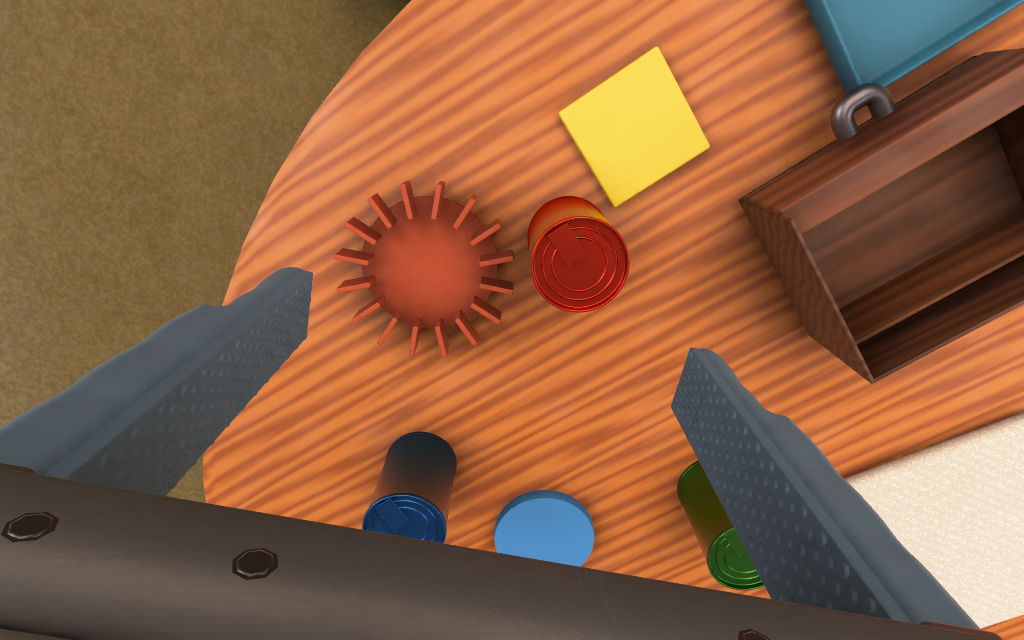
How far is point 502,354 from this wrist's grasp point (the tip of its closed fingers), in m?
0.29

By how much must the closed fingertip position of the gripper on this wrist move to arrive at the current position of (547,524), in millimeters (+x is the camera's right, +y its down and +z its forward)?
(36, 173, 327)

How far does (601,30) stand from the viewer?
413mm

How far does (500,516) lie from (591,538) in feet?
0.28

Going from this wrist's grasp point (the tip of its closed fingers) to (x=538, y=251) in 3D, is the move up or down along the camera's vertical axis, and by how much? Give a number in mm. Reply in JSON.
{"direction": "up", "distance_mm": 50}

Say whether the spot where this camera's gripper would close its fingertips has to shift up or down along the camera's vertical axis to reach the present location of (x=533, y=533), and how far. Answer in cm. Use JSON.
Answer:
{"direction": "down", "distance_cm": 18.2}

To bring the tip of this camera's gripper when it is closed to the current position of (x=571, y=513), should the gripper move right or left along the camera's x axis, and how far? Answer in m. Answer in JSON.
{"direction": "right", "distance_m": 0.057}

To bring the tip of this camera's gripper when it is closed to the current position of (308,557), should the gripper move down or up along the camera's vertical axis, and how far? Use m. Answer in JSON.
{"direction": "down", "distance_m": 0.020}

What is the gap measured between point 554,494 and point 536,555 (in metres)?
0.06

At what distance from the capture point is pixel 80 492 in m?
0.07

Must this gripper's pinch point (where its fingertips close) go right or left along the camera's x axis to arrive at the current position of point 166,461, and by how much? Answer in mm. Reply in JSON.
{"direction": "left", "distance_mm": 63}

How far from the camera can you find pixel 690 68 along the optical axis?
1.382ft

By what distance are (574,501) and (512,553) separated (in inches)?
2.96

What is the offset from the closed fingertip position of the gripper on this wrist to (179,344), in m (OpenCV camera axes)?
(-0.068, -0.002, -0.075)

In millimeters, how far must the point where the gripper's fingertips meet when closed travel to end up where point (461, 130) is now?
270

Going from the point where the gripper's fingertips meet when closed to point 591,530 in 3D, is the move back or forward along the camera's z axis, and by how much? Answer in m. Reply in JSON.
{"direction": "forward", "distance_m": 0.329}

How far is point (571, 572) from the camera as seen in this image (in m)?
0.08

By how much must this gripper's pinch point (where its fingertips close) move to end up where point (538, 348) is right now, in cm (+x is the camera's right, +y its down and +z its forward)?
(2.6, 1.6, 28.3)

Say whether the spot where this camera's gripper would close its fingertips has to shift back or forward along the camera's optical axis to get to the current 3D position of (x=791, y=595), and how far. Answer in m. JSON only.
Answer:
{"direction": "back", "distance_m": 0.083}

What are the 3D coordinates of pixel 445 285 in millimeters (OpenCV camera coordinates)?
(-52, -27, 469)
